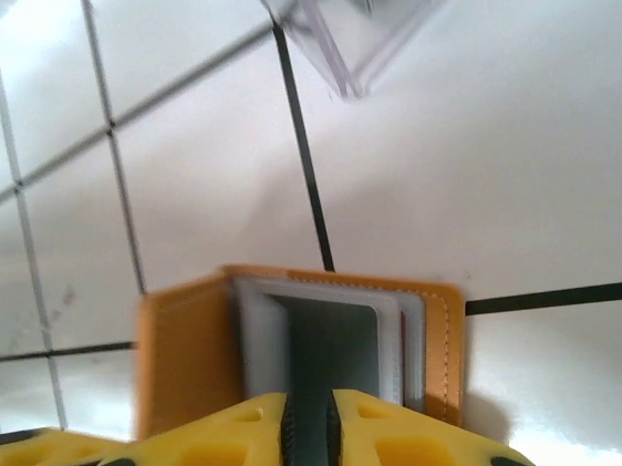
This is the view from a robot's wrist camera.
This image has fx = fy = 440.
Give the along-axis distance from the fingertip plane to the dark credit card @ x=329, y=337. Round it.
The dark credit card @ x=329, y=337: 4 centimeters.
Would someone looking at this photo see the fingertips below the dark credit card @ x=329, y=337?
Yes.
